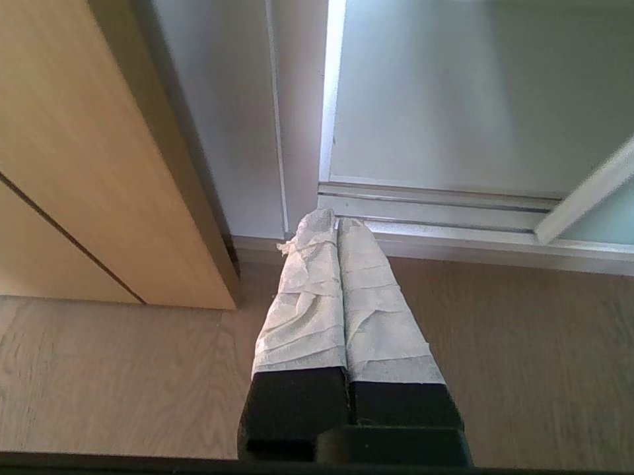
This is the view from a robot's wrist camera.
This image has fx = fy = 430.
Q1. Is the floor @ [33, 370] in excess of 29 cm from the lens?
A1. Yes

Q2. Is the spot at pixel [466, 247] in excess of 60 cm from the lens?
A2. Yes

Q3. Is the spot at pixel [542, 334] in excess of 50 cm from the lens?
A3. Yes

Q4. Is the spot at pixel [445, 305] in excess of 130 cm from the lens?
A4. No

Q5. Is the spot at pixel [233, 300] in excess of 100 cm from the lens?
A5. No

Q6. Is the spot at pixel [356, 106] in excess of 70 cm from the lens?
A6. Yes

